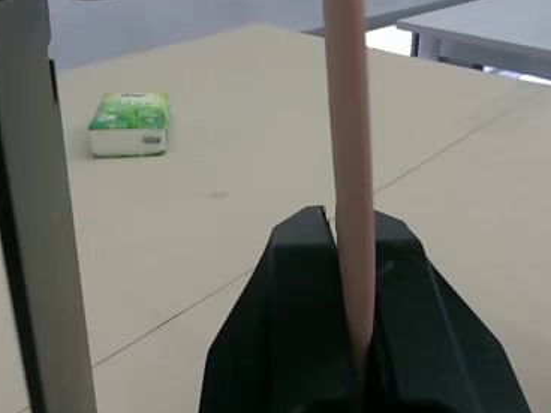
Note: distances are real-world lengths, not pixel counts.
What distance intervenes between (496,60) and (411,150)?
49.0cm

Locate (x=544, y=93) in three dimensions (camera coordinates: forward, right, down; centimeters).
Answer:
(57.2, 26.7, -11.2)

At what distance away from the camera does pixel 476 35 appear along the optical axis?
33.87 inches

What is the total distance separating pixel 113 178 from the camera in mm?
410

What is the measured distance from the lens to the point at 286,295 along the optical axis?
6.8 centimetres

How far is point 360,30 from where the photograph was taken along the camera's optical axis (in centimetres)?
5.7

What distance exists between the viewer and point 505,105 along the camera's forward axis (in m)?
0.54

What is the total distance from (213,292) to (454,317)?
0.788 feet

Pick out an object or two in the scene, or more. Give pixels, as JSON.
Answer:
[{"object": "strap", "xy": [342, 60]}]

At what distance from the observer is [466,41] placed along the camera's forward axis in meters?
0.88

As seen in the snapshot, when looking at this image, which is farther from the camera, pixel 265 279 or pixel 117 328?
pixel 117 328

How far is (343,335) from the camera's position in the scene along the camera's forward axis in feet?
0.21

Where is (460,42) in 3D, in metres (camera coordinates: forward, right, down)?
(0.884, 0.284, -0.252)

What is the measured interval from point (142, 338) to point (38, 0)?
0.693 ft

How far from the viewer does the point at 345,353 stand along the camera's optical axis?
61 millimetres

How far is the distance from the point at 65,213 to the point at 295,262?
52 millimetres
